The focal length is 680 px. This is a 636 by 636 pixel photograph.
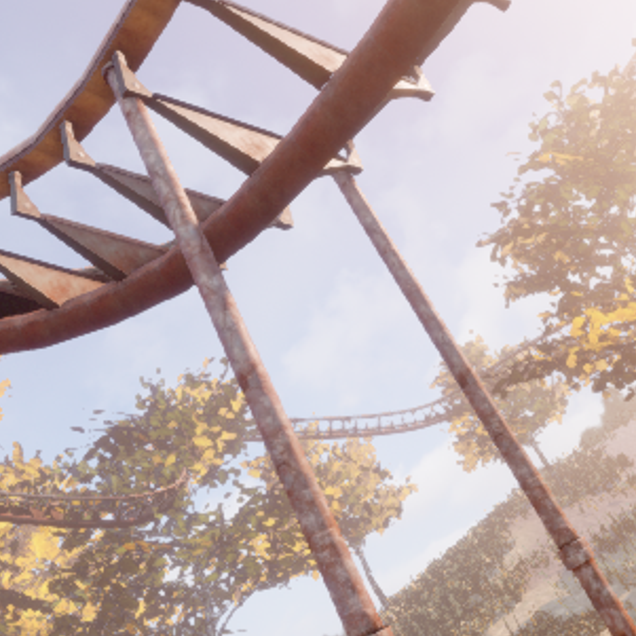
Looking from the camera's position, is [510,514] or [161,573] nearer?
[161,573]

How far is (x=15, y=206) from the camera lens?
17.5 feet

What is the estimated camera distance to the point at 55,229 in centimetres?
554

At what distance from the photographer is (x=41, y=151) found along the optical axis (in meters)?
5.25

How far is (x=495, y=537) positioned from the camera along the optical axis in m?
44.8

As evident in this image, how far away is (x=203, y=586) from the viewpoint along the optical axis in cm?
3561

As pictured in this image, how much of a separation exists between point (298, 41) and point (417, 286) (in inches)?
81.0

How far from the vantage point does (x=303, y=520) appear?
3.12 metres

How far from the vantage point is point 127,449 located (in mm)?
35696

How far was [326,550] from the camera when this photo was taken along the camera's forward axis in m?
3.03

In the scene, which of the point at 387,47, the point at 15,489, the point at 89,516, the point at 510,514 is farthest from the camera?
the point at 510,514

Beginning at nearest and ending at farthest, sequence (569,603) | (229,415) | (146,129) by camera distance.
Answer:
1. (146,129)
2. (569,603)
3. (229,415)

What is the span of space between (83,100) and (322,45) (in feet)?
5.69

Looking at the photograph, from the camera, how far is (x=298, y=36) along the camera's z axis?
4.47 m

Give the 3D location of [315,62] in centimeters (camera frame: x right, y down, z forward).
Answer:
(0, -166, 432)

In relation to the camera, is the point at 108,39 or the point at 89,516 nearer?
the point at 108,39

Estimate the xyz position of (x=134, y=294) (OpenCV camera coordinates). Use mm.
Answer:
(-1537, -210, 5880)

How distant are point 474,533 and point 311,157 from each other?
160ft

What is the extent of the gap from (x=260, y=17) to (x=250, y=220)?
144 cm

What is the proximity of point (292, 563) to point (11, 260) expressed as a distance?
109ft

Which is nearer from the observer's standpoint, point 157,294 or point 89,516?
point 157,294

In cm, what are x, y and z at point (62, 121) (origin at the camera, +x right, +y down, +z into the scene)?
(-183, -143, 502)

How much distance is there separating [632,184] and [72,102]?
65.6 feet
